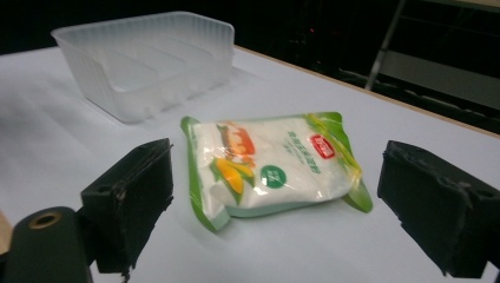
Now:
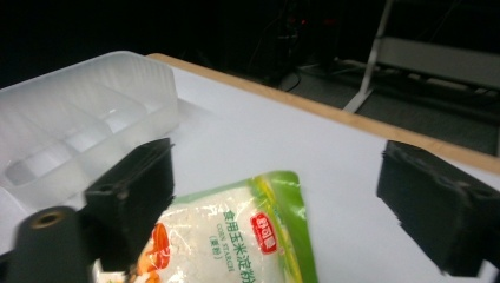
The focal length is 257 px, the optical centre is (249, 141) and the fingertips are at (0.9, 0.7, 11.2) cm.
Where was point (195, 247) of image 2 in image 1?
[272, 146]
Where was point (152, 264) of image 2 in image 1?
[243, 151]
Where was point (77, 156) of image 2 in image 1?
[158, 83]
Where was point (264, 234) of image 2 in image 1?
[322, 147]
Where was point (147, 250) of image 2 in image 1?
[238, 142]
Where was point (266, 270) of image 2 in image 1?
[328, 167]
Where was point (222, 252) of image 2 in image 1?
[293, 152]
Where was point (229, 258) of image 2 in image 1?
[299, 156]
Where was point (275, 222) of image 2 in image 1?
[331, 140]
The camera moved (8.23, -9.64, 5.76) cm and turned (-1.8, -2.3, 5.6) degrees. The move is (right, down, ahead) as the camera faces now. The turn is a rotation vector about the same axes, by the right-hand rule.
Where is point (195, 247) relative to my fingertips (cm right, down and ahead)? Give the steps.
In image 1: (272, 146)
Lens distortion: small
Corrected for the turn = (272, 146) rotated by (1.8, 2.3, -5.6) degrees = (282, 135)
Disparity in y = 135 - 247 = -112 px
Pixels from centre = 135 - 141 = -6 px
Depth = (focal length · move down - pixels from centre · move ahead) / disparity = (257 · (-9.64) - (-6) · 5.76) / (-112) = (-2477.48 - (-34.56)) / (-112) = -2442.92 / (-112) = 21.8 cm
Right of the camera = (x - centre x) · depth / focal length = (195 - 249) · 21.8 / 257 = -4.6 cm
Down from the camera = (y - centre y) · depth / focal length = (247 - 141) · 21.8 / 257 = 9.0 cm
Offset = (right, down, depth) - fingertips = (-4.6, 9.0, 21.8) - (0.9, 0.7, 11.2) = (-5.5, 8.3, 10.6) cm
Between the fingers? no
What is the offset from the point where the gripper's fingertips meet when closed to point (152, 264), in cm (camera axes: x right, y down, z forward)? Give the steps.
In image 1: (243, 151)
Lens distortion: small
Corrected for the turn = (243, 151) rotated by (1.8, 2.3, -5.6) degrees = (254, 143)
Disparity in y = 143 - 264 = -121 px
Pixels from centre = 143 - 141 = 2 px
Depth = (focal length · move down - pixels from centre · move ahead) / disparity = (257 · (-9.64) - 2 · 5.76) / (-121) = (-2477.48 - 11.52) / (-121) = -2489 / (-121) = 20.6 cm
Right of the camera = (x - centre x) · depth / focal length = (152 - 249) · 20.6 / 257 = -7.8 cm
Down from the camera = (y - centre y) · depth / focal length = (264 - 141) · 20.6 / 257 = 9.9 cm
Offset = (right, down, depth) - fingertips = (-7.8, 9.9, 20.6) - (0.9, 0.7, 11.2) = (-8.7, 9.2, 9.4) cm
Between the fingers? no
